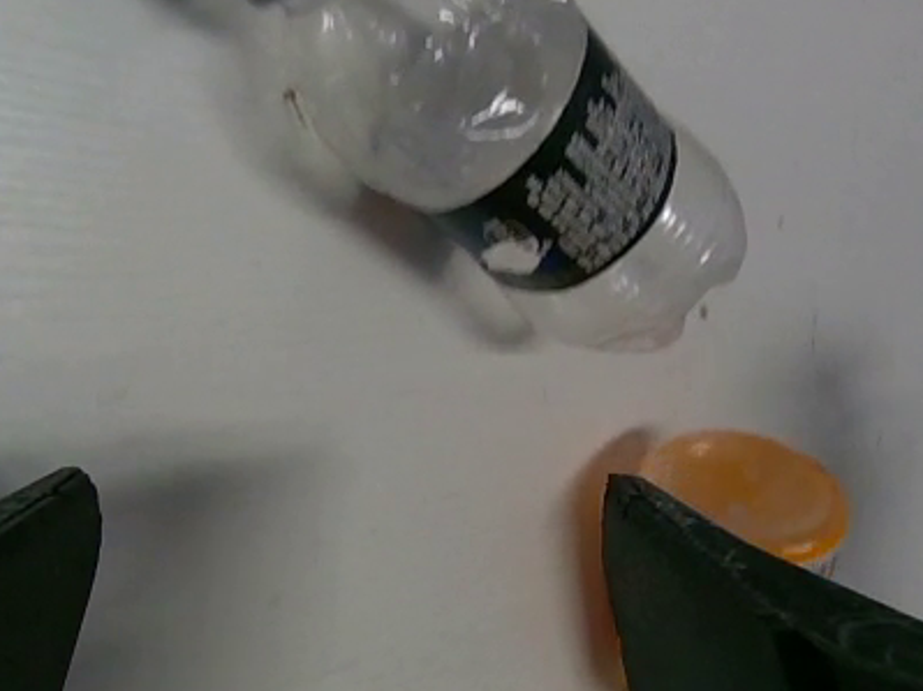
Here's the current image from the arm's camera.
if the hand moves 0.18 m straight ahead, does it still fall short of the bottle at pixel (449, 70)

nope

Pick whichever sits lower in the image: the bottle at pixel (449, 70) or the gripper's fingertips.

the gripper's fingertips

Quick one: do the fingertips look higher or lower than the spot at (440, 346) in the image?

lower

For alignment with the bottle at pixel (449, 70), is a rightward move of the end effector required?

yep

